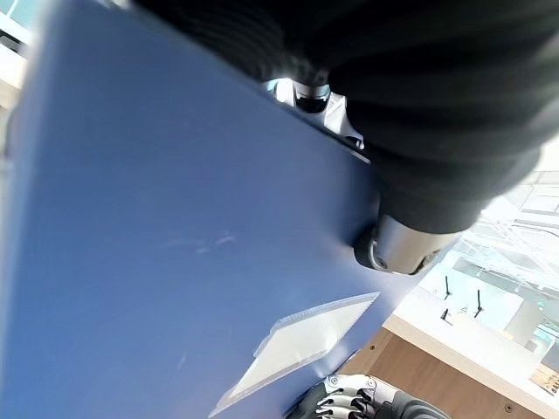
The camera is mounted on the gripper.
Relative to the camera, the point at (365,154) sits at a depth of 8 cm.
In terms of distance to the camera, between the point at (405,257) and the point at (148,251) the larger belongs to the point at (405,257).
From the lens, the point at (142,316) is about 8 cm away.
Going straight from the point at (210,293) to the point at (179,199) covers 4 cm.
Seen from the camera, the point at (210,293) lies at a depth of 9 cm.
The point at (127,351) has a depth from the camera of 8 cm.
In this image, the depth of the point at (179,199) is roughly 6 cm.
